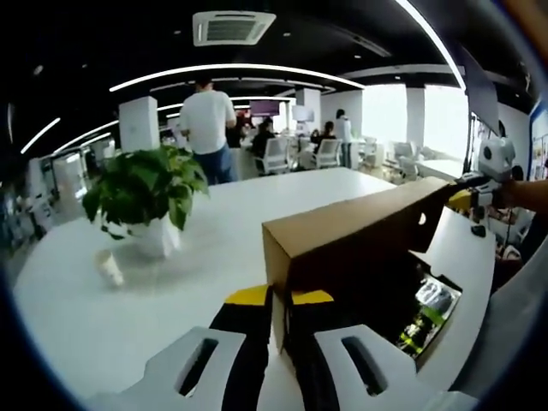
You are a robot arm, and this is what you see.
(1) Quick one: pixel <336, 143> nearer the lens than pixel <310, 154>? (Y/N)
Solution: Y
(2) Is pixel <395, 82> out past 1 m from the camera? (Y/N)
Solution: Y
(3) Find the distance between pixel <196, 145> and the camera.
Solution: Its depth is about 1.41 m.
